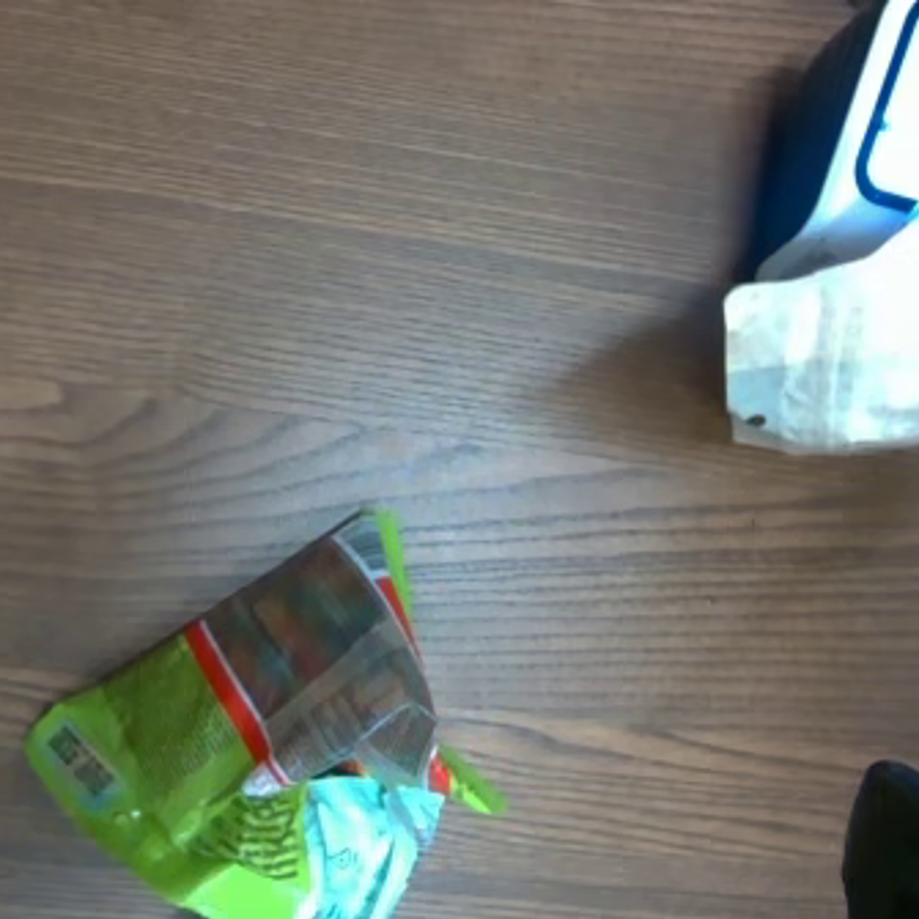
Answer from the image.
The teal packet: lateral and vertical shift needed to align the TCP? Answer in a sentence. In the plane normal to the approach direction, the tool must move to align with the teal packet by 0.1 inches to the right and 7.4 inches down.
How far forward must the end effector still travel before its fingertips draw level with the teal packet? Answer in a sentence. The forward distance from the fingertips along the gripper's axis to the teal packet is 7.2 inches.
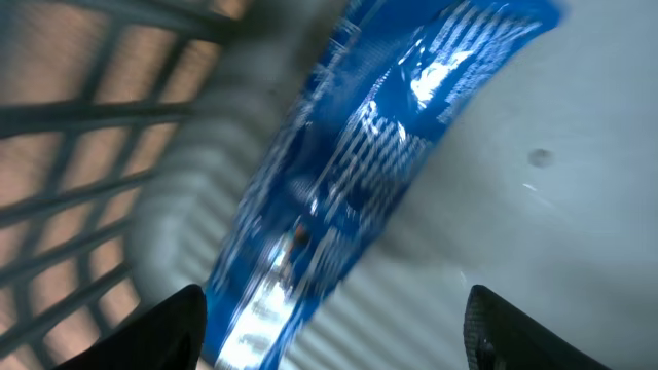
The blue packet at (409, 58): lateral and vertical shift needed to align the TCP? Answer in a sentence. In the plane normal to the approach direction, the tool must move to align with the blue packet by 1.1 inches to the right and 2.4 inches up.
How far forward must the end effector still travel before its fingertips draw level with the blue packet? Answer in a sentence. The forward distance from the fingertips along the gripper's axis to the blue packet is 2.2 inches.
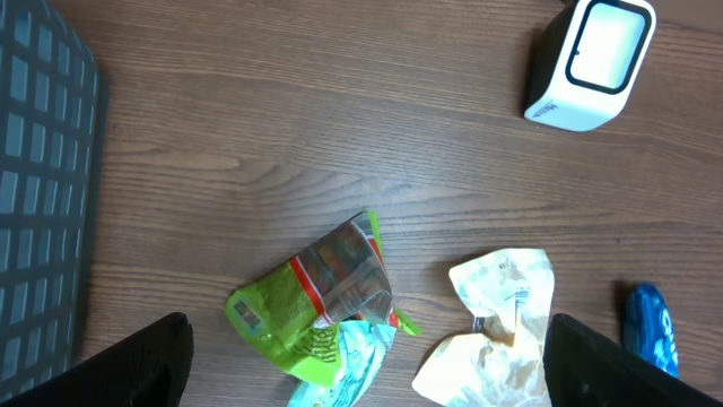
The blue packet at (365, 338): lateral and vertical shift needed to align the TCP? Answer in a sentence. In the plane normal to the approach direction, the tool must move to align with the blue packet at (365, 338) by 0.1 inches to the right and 7.6 inches down.
How far forward must the end effector still travel before its fingertips draw level with the blue packet at (365, 338)? Answer in a sentence. The forward distance from the fingertips along the gripper's axis to the blue packet at (365, 338) is 7.2 inches.
